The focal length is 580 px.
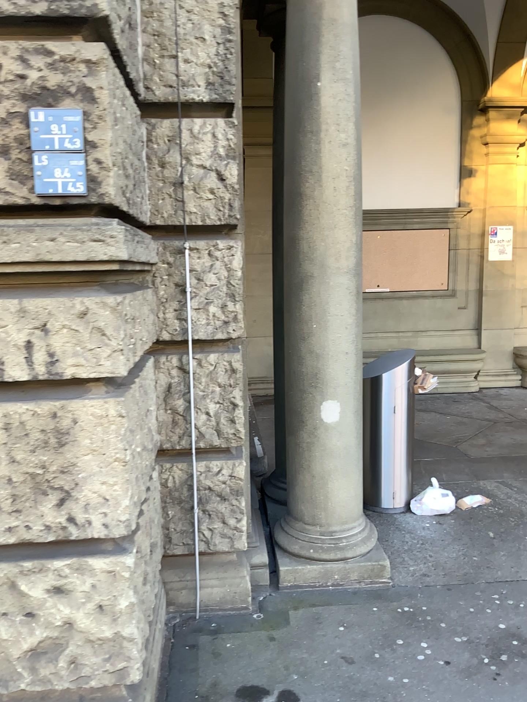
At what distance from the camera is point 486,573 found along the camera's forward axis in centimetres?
303

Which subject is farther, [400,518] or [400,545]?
[400,518]

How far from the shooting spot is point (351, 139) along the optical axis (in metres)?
2.85

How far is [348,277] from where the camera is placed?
290 centimetres

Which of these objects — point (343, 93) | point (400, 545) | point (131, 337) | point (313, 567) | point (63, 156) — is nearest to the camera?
point (63, 156)

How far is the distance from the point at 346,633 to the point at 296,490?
0.72 metres

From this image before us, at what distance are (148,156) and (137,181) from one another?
0.14 meters

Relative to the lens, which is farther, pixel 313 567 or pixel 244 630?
pixel 313 567

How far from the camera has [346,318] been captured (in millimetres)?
2924

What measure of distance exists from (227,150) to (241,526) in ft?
5.61

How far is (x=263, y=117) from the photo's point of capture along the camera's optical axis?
366 centimetres

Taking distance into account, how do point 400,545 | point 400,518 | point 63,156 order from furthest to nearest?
1. point 400,518
2. point 400,545
3. point 63,156

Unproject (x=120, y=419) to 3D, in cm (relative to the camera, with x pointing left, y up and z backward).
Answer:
(44, -23, -179)

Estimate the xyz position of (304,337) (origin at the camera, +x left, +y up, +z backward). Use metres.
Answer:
(-0.21, 0.03, -2.93)

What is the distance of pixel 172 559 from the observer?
9.11 ft

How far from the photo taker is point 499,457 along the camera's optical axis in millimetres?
4641

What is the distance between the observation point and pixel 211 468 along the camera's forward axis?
2697 millimetres

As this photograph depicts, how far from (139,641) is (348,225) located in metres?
2.01

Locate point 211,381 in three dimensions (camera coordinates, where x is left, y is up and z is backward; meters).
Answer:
(0.23, -0.17, -2.63)

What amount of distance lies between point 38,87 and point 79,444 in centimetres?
103

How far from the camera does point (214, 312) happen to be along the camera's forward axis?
2611 mm

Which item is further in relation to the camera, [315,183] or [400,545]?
[400,545]

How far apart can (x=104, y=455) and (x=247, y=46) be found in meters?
2.82
